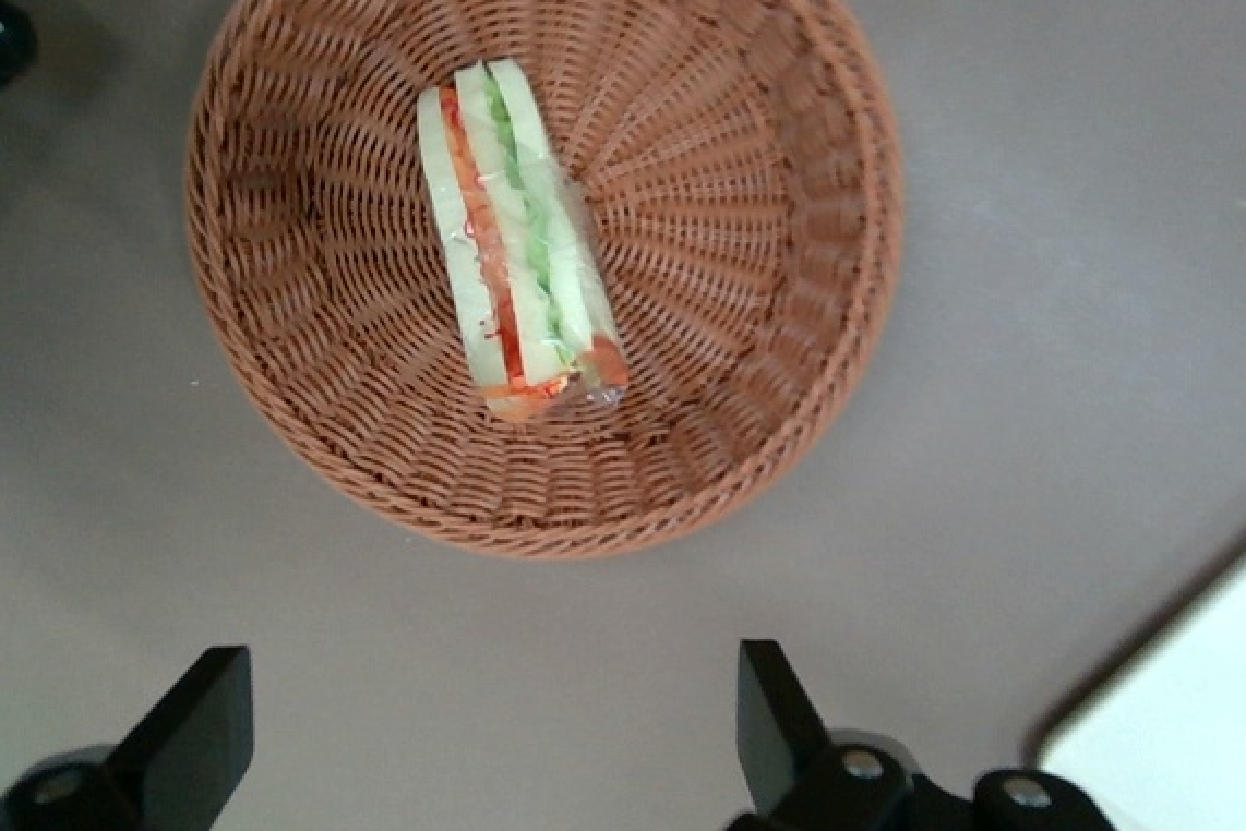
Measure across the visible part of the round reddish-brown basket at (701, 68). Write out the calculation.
True span ~ 28.7 cm
Edge pixels: (188, 197), (900, 197)
Span in pixels = 900 - 188 = 712 px
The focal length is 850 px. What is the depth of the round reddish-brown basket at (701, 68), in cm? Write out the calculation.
Distance = focal length * true span / span in pixels = 850 * 28.7 / 712 = 34.3 cm
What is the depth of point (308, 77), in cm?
36.2
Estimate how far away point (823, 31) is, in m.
0.315
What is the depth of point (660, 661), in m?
0.448
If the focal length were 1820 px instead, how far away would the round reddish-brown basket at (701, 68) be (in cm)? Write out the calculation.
Distance = focal length * true span / span in pixels = 1820 * 28.7 / 712 = 73.4 cm
